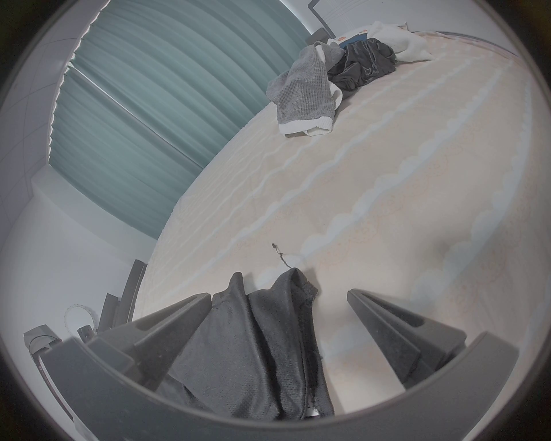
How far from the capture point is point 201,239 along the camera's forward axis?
0.322m

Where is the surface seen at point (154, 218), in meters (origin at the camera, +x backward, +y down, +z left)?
(-1.822, -0.039, 1.774)

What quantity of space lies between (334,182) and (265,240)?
3.97 inches

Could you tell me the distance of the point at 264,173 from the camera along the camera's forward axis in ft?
0.883

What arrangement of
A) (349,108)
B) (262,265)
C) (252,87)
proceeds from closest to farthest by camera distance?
(262,265), (349,108), (252,87)

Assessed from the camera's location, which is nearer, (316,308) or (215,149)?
(316,308)

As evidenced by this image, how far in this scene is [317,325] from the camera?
0.291ft

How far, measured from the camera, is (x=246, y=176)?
32.3cm

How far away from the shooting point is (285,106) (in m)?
0.247

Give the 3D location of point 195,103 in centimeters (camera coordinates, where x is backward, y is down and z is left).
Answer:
(-103.5, -107.1, 73.4)

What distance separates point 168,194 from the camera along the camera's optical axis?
63.89 inches

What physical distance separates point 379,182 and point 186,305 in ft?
0.551

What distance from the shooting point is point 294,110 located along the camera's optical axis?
23.1cm

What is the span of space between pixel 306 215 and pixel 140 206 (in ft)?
7.985

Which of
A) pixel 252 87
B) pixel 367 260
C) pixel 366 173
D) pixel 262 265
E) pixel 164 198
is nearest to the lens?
pixel 367 260

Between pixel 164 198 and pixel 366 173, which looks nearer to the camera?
pixel 366 173

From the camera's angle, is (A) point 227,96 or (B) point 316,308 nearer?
(B) point 316,308

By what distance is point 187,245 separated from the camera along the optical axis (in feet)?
1.235

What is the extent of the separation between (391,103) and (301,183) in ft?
0.600

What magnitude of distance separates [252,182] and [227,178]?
18.3 centimetres

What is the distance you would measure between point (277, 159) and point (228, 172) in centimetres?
25.8

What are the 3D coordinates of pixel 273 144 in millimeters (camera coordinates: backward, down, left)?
(-321, -175, 4)

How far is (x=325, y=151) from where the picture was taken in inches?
7.26
